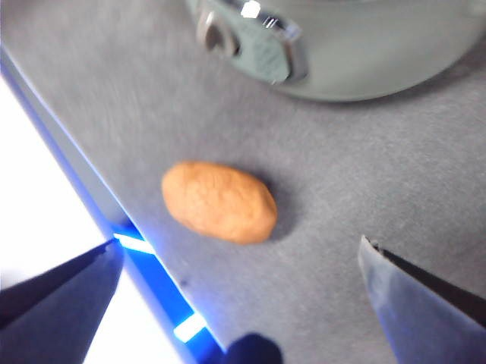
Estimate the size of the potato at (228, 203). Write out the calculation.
Physical span: about 9.0 cm
Edges: (161, 187), (276, 215)
Span in pixels = sqrt((276 - 161)^2 + (215 - 187)^2) = 118 px
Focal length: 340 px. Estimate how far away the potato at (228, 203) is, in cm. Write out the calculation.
Distance from the camera = focal length * physical span / span in pixels = 340 * 9.0 / 118 = 25.9 cm
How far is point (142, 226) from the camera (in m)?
0.303
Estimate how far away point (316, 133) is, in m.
0.294
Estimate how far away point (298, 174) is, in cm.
28.9
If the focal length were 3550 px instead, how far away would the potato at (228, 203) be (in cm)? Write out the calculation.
Distance from the camera = focal length * physical span / span in pixels = 3550 * 9.0 / 118 = 270.8 cm
